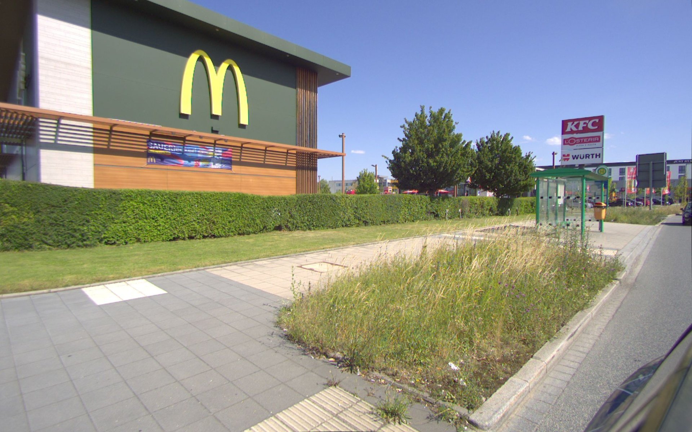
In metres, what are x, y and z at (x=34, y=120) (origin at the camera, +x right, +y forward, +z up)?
(-11.22, 13.09, 3.24)

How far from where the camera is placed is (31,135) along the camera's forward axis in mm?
14814

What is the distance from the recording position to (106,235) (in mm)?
9276

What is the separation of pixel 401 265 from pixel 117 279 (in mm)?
4773

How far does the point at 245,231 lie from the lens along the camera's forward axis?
474 inches

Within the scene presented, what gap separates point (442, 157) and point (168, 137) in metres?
13.6

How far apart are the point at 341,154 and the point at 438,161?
5957mm

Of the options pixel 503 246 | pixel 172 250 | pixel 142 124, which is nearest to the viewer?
pixel 503 246

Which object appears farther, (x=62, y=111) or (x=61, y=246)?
(x=62, y=111)

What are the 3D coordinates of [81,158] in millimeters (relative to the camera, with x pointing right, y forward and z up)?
(-9913, 13672, 1962)

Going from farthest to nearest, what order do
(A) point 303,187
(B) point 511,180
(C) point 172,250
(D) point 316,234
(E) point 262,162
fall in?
(B) point 511,180
(A) point 303,187
(E) point 262,162
(D) point 316,234
(C) point 172,250

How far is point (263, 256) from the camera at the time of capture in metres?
8.11

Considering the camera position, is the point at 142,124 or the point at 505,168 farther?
the point at 505,168

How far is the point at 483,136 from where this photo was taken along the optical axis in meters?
29.4

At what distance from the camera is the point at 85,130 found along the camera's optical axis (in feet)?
45.1

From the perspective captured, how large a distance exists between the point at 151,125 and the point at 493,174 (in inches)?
900

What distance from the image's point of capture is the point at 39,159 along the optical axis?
12784mm

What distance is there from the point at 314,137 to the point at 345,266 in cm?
1548

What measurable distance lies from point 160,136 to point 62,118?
11.4ft

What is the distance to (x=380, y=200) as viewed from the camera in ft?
54.9

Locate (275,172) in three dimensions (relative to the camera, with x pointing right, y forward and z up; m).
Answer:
(-3.68, 19.91, 2.10)

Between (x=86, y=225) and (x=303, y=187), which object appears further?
(x=303, y=187)

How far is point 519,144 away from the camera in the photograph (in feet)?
87.8
